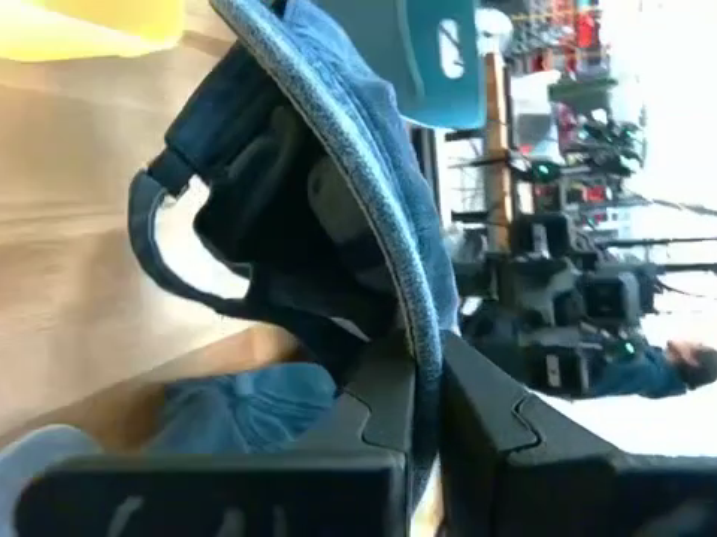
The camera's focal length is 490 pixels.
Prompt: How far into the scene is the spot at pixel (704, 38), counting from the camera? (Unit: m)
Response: about 3.721 m

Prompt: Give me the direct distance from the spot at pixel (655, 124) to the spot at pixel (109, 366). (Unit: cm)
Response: about 468.6 cm

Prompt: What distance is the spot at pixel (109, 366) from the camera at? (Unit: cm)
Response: about 23.7 cm

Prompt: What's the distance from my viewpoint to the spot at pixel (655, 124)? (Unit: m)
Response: about 3.921 m

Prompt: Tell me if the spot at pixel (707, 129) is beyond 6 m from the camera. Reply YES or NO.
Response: NO

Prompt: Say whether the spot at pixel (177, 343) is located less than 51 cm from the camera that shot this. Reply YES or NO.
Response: YES

